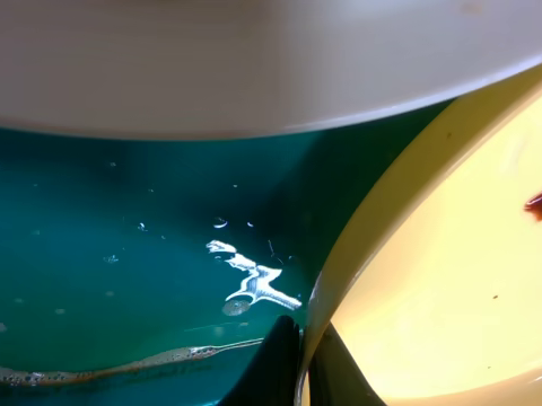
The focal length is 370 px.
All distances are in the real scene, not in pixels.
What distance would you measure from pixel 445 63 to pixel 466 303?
94 mm

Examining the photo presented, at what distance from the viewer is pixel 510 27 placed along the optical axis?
59 millimetres

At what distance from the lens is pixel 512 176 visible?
0.091 m

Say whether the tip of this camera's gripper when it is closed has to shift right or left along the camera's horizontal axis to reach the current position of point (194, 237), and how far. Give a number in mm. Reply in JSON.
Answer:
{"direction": "left", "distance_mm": 26}

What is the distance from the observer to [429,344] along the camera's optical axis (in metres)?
0.132

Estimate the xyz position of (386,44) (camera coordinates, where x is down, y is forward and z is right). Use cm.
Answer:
(-2.6, 5.9, 1.9)

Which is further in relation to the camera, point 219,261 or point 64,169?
point 219,261

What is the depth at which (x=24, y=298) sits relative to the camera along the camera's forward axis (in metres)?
0.095

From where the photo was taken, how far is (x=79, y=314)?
0.102m

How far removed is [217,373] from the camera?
0.128 metres

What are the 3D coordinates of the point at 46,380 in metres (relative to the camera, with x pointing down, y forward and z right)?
(0.055, 0.119, -0.069)

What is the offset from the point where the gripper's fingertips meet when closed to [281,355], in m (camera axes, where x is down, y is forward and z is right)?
(-0.004, -0.024, -0.005)

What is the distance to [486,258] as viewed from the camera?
0.110m

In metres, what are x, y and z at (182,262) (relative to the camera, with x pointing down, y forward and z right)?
(0.015, 0.097, -0.023)

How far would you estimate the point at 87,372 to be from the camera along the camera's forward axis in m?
0.122

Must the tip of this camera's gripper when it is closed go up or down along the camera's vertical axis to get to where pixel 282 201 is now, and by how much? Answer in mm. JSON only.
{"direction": "up", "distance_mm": 34}

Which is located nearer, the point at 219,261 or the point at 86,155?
the point at 86,155

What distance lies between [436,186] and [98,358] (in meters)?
0.111

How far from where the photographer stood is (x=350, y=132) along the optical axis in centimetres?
8.0

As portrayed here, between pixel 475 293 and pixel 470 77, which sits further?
pixel 475 293

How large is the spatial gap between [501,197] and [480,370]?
0.099 meters

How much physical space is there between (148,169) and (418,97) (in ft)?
0.178

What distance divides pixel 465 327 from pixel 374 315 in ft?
0.149

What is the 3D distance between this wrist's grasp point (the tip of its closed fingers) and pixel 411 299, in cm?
4.2

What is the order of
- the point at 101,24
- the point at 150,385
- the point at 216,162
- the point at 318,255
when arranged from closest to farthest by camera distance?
the point at 101,24, the point at 216,162, the point at 318,255, the point at 150,385

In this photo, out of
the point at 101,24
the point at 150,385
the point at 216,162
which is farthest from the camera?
the point at 150,385

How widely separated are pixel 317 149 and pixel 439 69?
3.0 centimetres
